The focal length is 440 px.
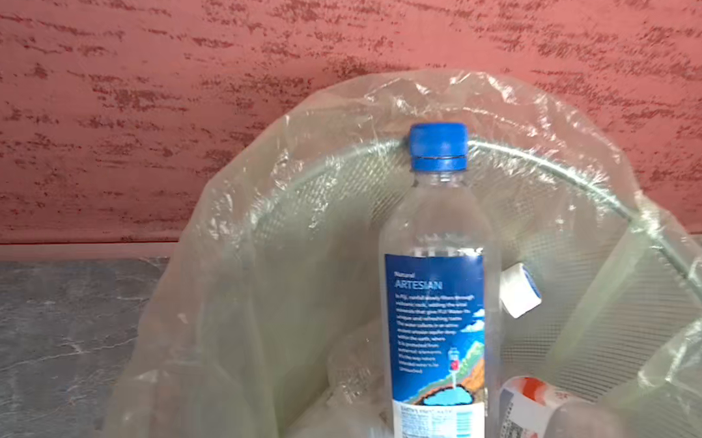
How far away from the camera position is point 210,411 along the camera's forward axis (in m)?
0.158

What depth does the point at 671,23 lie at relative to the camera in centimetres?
37.0

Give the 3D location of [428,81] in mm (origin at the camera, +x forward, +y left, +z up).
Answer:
(239, -43, 69)

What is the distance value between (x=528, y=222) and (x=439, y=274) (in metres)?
0.096

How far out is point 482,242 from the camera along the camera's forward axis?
0.207 m

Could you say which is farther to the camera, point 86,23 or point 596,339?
point 86,23

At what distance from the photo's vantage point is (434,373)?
212 mm

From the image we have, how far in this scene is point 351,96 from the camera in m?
0.230

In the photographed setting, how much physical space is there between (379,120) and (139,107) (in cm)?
26.1

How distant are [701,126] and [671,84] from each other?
0.102 metres

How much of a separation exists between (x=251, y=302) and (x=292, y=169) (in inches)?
2.20

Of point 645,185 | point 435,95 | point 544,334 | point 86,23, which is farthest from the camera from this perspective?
point 645,185

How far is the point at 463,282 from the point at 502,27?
25.6 centimetres

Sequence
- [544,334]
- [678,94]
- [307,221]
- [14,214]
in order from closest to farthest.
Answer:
[307,221] < [544,334] < [678,94] < [14,214]

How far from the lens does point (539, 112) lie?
239 mm

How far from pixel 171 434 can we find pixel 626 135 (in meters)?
0.526

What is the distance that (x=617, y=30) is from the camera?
0.372 meters

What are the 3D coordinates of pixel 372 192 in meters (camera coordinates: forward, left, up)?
(0.239, -0.013, 0.013)

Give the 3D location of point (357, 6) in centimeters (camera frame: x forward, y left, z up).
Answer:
(35.1, -0.9, 15.0)

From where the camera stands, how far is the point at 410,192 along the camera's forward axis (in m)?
0.235

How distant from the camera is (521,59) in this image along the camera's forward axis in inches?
15.37

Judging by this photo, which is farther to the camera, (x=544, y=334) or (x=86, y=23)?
(x=86, y=23)

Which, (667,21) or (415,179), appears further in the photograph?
(667,21)
